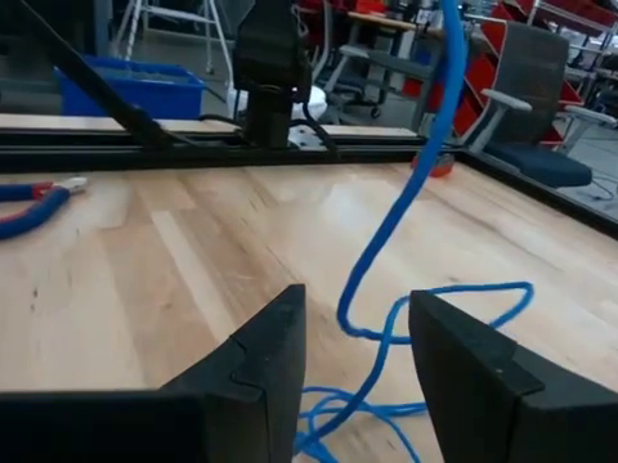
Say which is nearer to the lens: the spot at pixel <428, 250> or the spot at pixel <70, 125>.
spot at pixel <428, 250>
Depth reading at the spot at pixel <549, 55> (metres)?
2.18
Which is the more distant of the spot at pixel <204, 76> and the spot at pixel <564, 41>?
spot at pixel <204, 76>
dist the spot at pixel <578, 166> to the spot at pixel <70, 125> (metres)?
2.17
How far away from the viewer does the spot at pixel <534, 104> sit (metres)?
2.16
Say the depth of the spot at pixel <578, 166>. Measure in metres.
1.97
